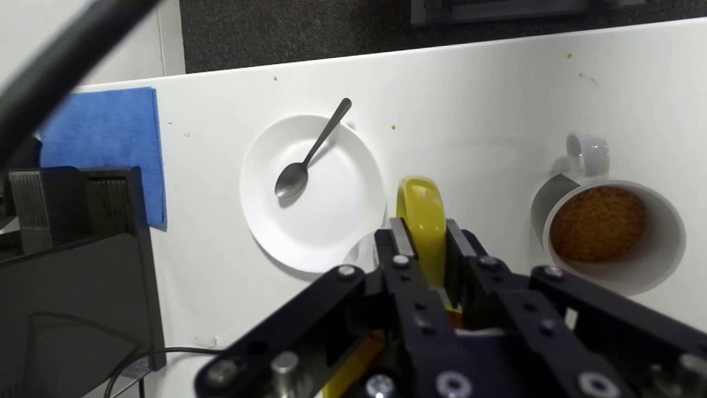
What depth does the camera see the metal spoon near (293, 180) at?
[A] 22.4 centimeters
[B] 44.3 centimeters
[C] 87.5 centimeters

B

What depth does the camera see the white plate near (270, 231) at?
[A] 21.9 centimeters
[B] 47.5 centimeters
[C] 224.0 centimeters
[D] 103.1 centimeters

B

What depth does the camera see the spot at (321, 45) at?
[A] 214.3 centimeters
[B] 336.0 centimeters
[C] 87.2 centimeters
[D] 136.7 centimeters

D

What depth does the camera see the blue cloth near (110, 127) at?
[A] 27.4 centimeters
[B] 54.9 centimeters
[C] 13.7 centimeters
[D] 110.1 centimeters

B

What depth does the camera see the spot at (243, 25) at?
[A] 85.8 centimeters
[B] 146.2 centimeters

B

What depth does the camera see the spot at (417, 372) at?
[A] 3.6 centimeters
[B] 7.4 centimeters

B

